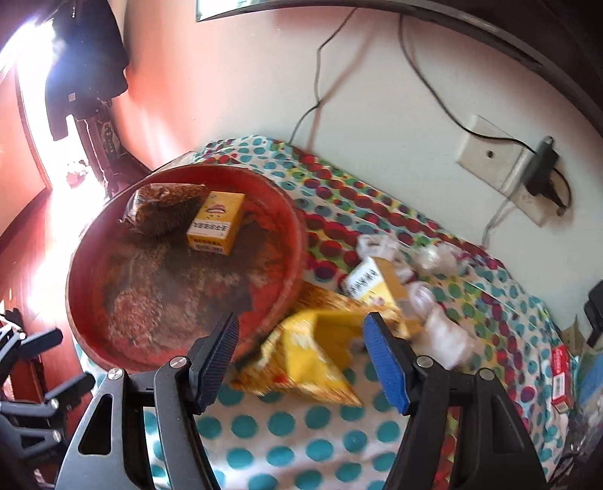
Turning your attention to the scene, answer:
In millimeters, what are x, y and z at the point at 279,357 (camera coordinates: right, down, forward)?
(-16, 81, 173)

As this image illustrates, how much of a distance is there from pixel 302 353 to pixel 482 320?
10.33 inches

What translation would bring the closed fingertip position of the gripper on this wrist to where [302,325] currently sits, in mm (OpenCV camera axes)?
(0, 13, 35)

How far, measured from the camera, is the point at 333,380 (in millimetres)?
142

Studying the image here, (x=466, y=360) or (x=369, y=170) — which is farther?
(x=369, y=170)

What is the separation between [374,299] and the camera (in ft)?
0.691

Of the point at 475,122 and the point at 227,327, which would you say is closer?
the point at 227,327

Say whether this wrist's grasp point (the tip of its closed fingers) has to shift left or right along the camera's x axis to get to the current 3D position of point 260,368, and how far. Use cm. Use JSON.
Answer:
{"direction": "left", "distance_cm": 3.4}

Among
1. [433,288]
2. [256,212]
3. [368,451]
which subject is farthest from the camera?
[256,212]

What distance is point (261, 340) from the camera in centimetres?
18.3

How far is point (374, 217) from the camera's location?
0.339m

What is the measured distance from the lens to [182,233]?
0.294 m

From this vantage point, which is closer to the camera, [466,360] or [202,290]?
[466,360]

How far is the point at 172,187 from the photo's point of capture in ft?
0.832

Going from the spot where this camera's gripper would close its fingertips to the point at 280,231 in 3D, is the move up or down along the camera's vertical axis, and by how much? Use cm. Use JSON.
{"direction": "up", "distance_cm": 7.0}

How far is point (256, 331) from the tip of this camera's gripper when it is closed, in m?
0.073

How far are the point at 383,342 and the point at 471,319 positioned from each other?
0.840 ft

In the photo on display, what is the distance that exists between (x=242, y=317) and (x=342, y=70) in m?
0.396

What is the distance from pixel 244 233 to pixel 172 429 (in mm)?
275

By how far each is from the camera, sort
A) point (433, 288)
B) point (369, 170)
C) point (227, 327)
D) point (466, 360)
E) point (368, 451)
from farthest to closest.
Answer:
1. point (369, 170)
2. point (433, 288)
3. point (466, 360)
4. point (368, 451)
5. point (227, 327)

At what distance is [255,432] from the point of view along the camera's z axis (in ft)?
0.529

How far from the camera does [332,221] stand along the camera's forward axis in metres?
0.331

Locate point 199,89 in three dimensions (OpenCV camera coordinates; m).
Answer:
(-0.302, -0.503, 0.517)

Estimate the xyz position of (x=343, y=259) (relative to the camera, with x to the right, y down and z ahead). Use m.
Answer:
(0.055, 0.003, 0.289)

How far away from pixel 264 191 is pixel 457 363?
0.324m

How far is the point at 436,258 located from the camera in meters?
0.263

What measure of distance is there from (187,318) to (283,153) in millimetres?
355
